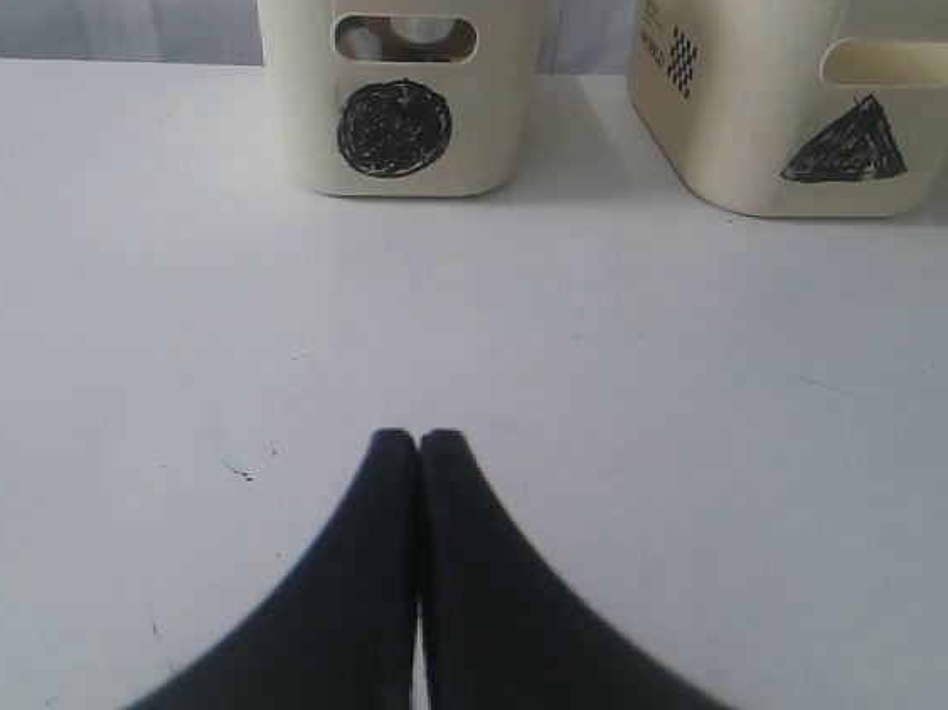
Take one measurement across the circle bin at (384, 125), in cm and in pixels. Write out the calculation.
Real size ≈ 15.6 cm
Opposite edges: (263, 49), (537, 49)
Size in the image = 537 - 263 = 274 px
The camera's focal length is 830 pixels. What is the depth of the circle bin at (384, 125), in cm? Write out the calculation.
Depth = focal length * real size / size in the image = 830 * 15.6 / 274 = 47.3 cm
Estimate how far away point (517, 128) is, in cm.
51.0
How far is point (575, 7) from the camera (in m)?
0.753
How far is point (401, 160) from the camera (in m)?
0.496
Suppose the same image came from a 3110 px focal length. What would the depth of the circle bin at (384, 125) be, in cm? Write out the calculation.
Depth = focal length * real size / size in the image = 3110 * 15.6 / 274 = 177.1 cm
